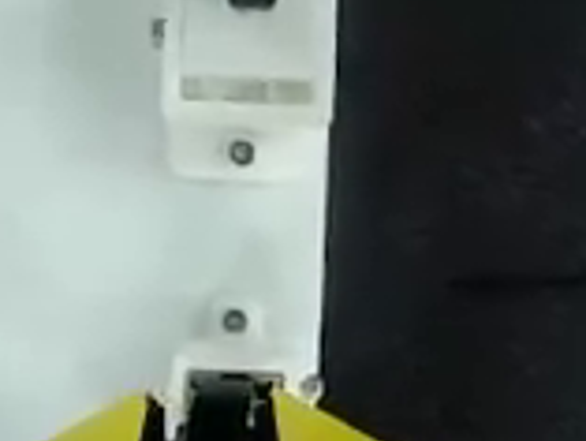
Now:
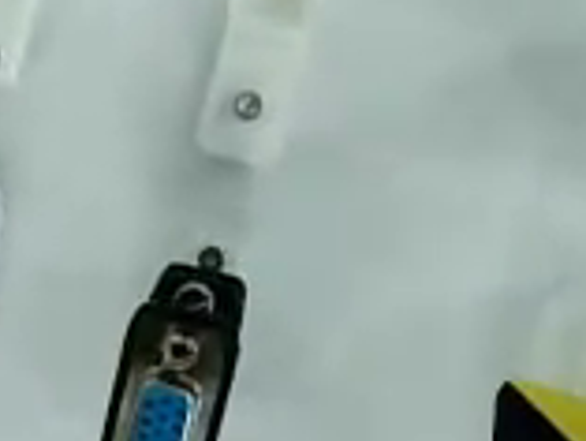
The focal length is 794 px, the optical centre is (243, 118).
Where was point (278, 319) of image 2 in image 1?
out of view
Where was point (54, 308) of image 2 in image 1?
out of view
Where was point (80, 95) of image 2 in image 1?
out of view
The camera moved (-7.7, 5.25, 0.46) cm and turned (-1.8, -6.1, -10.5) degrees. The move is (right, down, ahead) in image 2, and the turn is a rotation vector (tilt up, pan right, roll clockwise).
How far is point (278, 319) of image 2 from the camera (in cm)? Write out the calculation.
Match in image 1: out of view, so can't triangulate
Estimated depth ≈ 14.5 cm
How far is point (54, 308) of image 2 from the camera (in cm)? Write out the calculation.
Match in image 1: out of view, so can't triangulate
Estimated depth ≈ 14.6 cm
